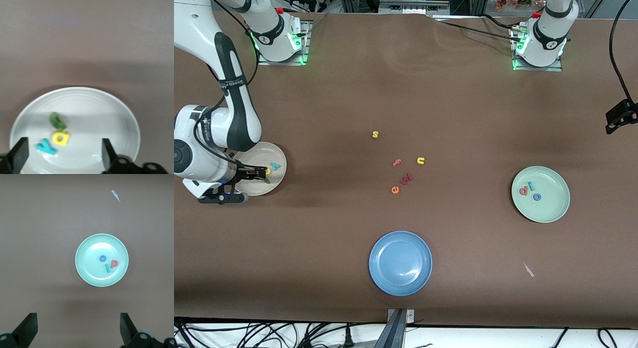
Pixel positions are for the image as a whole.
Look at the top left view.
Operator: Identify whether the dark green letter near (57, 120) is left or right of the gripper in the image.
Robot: left
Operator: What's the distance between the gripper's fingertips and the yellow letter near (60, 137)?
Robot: 79 mm
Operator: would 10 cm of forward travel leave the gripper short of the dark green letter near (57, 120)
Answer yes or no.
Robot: no
